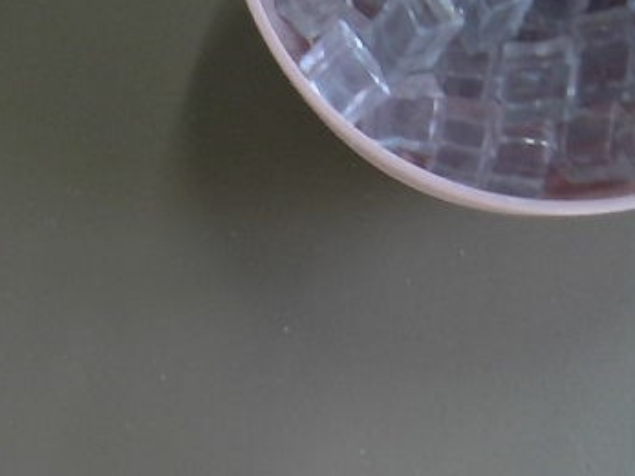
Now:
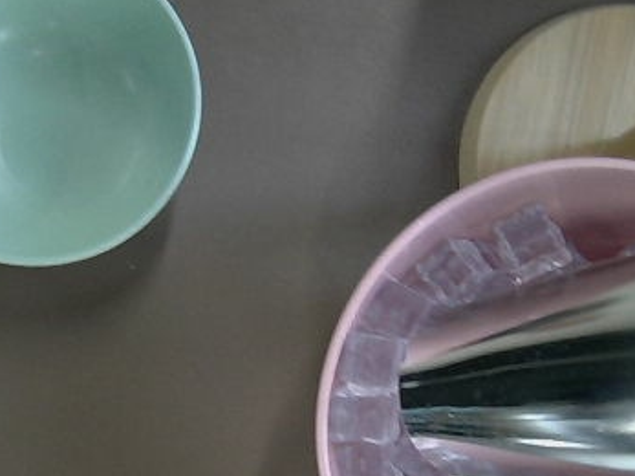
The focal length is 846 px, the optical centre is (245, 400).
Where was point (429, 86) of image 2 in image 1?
out of view
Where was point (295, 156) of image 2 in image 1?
out of view
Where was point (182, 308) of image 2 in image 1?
out of view
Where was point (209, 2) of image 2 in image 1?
out of view
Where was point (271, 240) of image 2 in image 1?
out of view
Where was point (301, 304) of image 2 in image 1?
out of view
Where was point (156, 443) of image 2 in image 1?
out of view
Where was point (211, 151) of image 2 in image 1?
out of view
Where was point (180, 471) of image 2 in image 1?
out of view
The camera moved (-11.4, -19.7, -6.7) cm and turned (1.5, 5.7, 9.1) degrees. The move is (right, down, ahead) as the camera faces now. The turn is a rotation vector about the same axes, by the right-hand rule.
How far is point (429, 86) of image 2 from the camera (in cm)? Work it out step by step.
In image 1: out of view, so can't triangulate
Depth by eye: about 41.3 cm
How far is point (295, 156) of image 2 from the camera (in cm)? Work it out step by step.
In image 1: out of view, so can't triangulate
Depth by eye: about 41.0 cm
